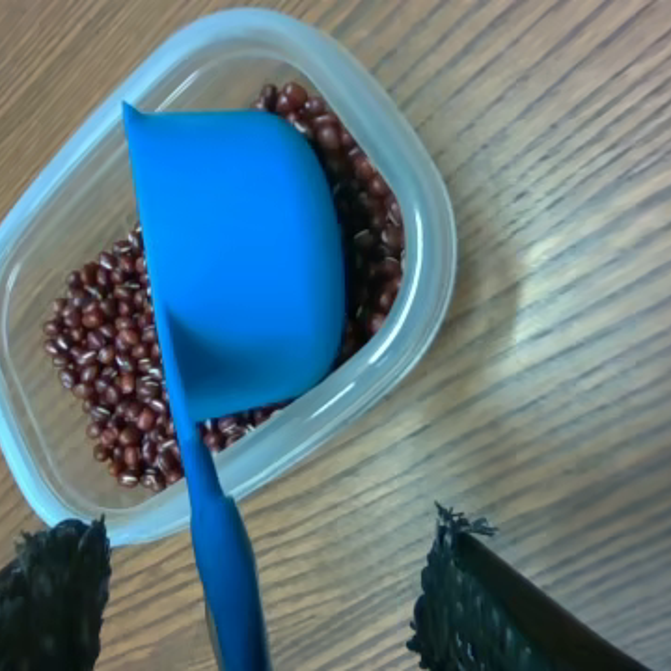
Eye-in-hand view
my fingertips and the bowl at pixel [246, 47], less than 4 in apart? (yes/no)

No.

How far above or below the gripper's pointing line is the blue scoop in the wrist camera image?

Up by 1.6 in.

Does the TCP fall short of the blue scoop after 2 in along its heading? (yes/no)

Yes.

Estimate how far the blue scoop sits to the left or right of the gripper tips.

Left by 0.4 in.

